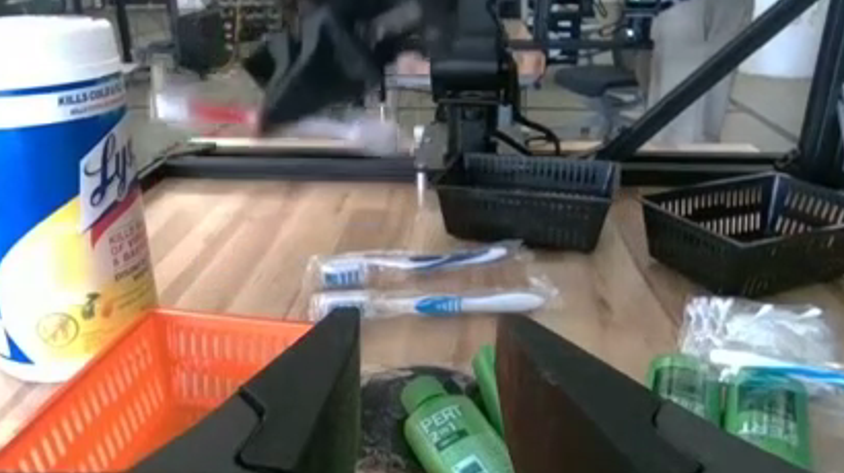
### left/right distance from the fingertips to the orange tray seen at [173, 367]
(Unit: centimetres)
Just about 12 centimetres left.

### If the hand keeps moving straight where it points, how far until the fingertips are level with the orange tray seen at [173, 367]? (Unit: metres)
About 0.24 metres.

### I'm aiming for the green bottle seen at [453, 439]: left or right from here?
Right, judging by the image.

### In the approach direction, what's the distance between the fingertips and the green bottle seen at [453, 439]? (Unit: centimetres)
The green bottle seen at [453, 439]: 17 centimetres.

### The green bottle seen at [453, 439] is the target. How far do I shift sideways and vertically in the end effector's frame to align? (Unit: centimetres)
Move 3 centimetres right and 14 centimetres down.

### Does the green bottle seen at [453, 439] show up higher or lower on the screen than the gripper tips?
The green bottle seen at [453, 439] is lower in the image.

